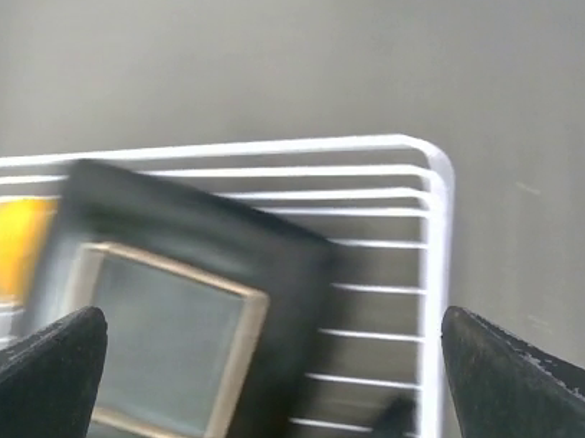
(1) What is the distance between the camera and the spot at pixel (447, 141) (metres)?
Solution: About 0.385 metres
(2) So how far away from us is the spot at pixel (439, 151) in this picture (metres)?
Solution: About 0.386 metres
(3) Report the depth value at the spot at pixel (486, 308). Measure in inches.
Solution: About 14.0 inches
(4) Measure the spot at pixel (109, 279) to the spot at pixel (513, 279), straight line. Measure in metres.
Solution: About 0.247 metres
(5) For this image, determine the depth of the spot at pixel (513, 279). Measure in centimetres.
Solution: About 35.3 centimetres
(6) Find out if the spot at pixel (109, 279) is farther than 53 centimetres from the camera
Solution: No
